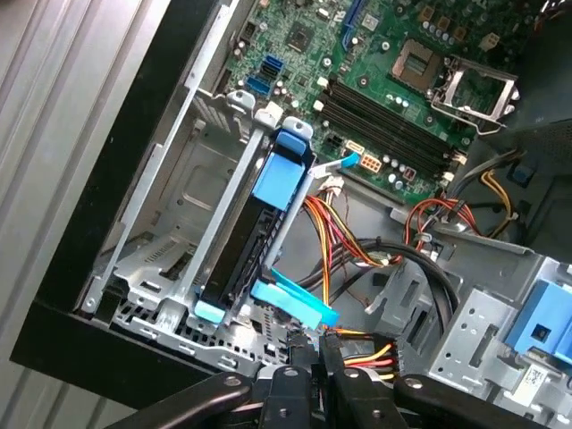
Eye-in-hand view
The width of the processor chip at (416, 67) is 41 millimeters.
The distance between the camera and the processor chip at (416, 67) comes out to 337 millimeters.
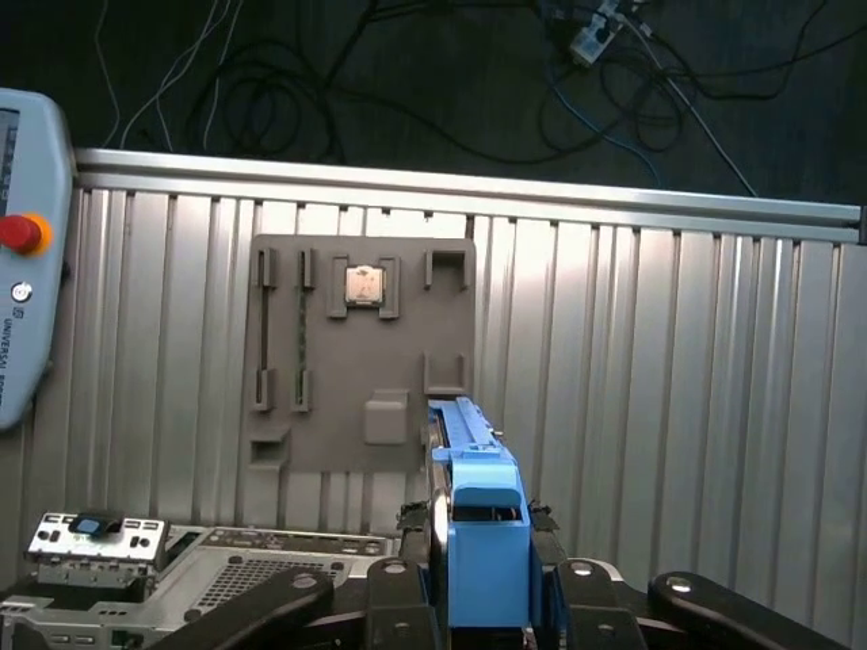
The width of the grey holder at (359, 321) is 206 millimeters.
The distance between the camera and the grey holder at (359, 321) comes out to 493 millimeters.
